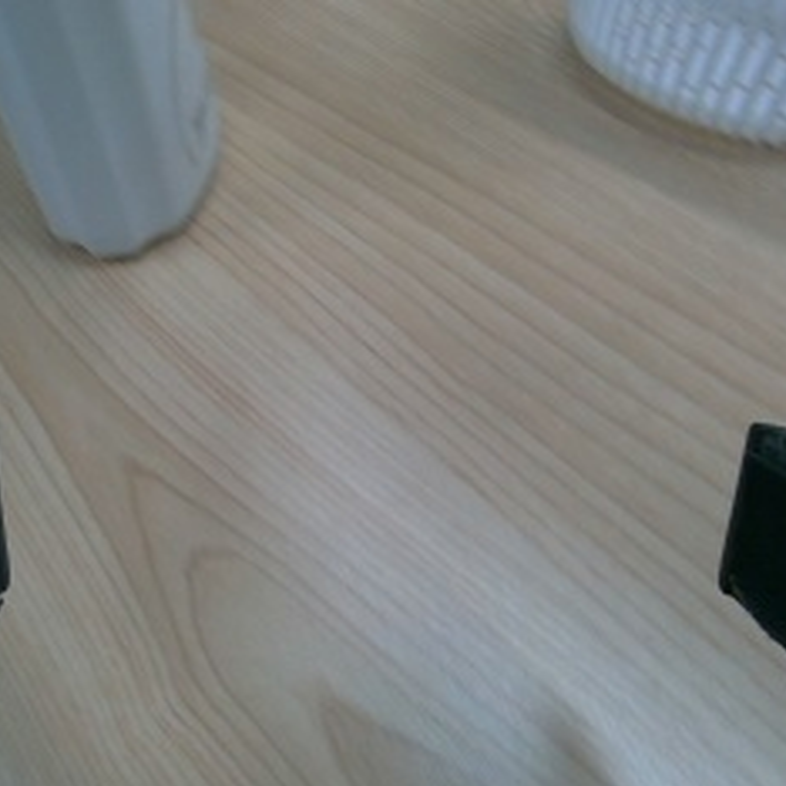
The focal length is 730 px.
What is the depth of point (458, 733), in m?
0.14
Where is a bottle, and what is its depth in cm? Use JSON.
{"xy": [92, 65], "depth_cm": 17.3}
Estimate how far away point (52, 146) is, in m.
0.19
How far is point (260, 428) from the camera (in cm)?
17.9
